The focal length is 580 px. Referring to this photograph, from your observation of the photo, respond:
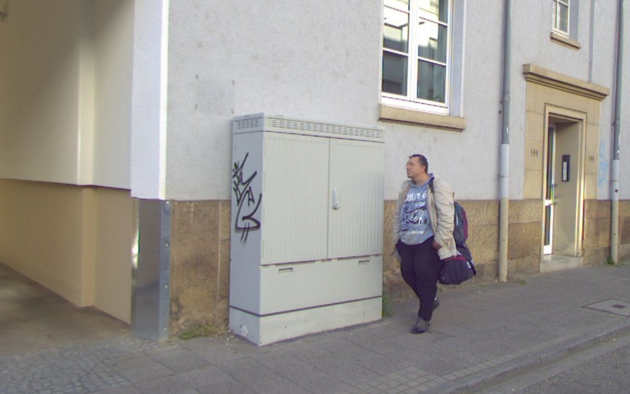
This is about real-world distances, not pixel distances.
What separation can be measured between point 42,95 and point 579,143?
787cm

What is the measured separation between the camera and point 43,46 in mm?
7023

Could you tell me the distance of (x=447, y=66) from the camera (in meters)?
7.24

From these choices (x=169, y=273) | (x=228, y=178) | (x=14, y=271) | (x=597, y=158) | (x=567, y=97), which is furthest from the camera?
(x=597, y=158)

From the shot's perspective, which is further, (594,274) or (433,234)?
(594,274)

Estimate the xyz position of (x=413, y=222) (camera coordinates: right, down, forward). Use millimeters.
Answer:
(914, 223, 5270)

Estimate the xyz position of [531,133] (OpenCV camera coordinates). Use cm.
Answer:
(319, -89, 820)

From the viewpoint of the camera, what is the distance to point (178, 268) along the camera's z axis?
4924mm

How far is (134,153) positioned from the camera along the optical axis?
5057 mm

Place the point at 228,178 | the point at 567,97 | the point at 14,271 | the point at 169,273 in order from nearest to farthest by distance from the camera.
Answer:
the point at 169,273
the point at 228,178
the point at 14,271
the point at 567,97

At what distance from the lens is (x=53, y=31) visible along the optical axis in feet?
22.0

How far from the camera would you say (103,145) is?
586 cm

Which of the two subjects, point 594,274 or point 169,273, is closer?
point 169,273

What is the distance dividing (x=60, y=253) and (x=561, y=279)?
6.36 metres

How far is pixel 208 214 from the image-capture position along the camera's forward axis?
199 inches

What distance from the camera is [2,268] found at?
325 inches

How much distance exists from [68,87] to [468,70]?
460 cm

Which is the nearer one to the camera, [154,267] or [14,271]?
[154,267]

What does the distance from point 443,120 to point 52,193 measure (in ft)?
15.2

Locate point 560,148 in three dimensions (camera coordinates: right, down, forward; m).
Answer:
(4.20, -0.79, 9.49)

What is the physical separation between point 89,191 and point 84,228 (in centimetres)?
36

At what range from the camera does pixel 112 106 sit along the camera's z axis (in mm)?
5649

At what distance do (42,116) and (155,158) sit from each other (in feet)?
9.45
